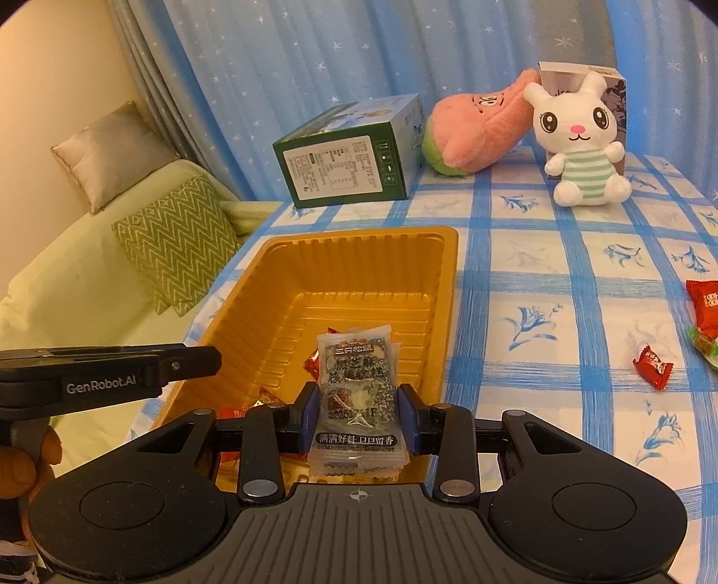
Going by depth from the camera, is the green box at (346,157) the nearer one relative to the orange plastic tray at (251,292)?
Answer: nope
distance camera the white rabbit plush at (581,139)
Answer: 31.8cm
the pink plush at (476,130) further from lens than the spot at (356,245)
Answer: yep
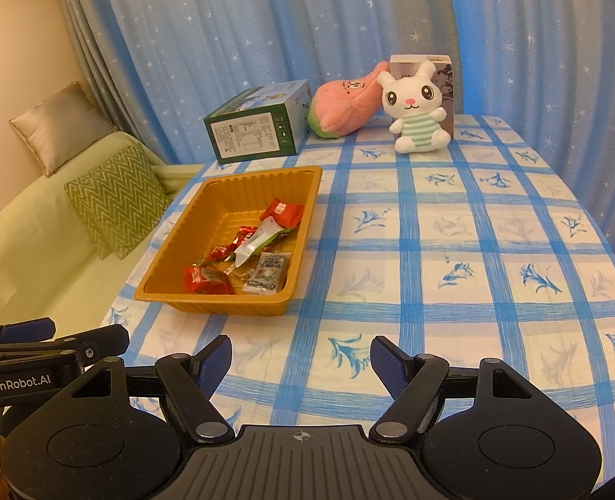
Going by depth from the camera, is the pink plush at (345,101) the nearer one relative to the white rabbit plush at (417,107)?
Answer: nope
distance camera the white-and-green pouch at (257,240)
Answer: 44.2cm
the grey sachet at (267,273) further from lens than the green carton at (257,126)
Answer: nope
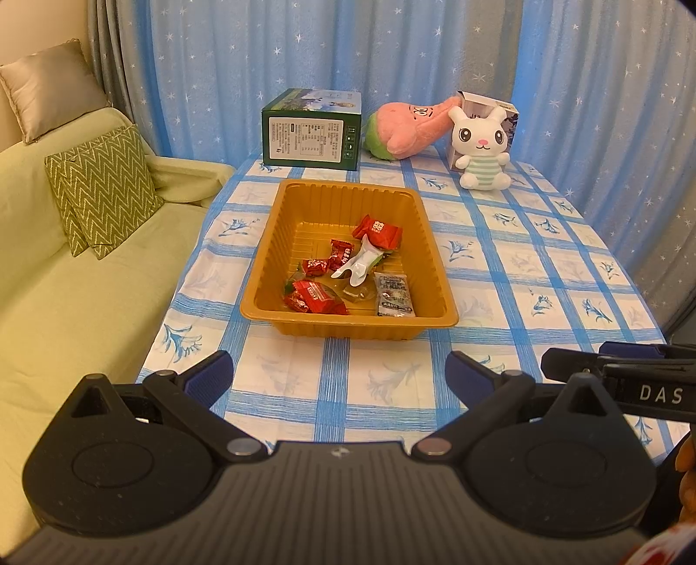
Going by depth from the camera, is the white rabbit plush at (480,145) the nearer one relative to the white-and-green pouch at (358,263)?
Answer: nope
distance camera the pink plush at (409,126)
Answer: 65.8cm
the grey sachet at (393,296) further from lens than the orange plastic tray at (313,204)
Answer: nope
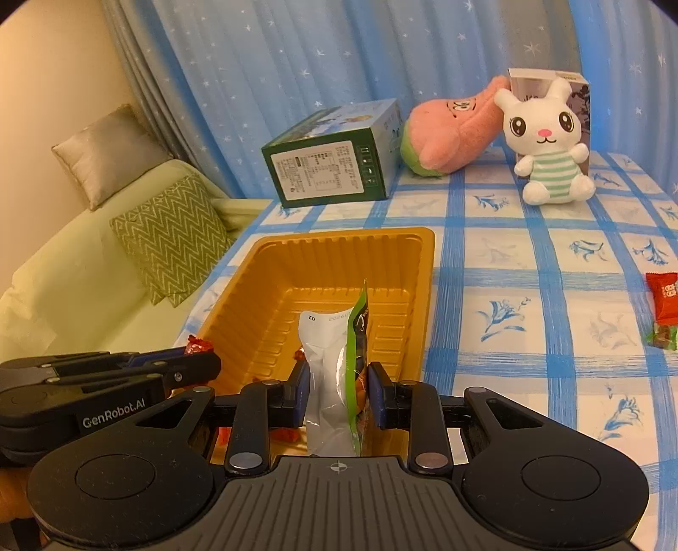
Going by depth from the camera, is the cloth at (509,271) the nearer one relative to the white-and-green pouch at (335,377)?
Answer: nope
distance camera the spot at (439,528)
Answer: 3.9cm
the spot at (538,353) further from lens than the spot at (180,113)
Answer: nope
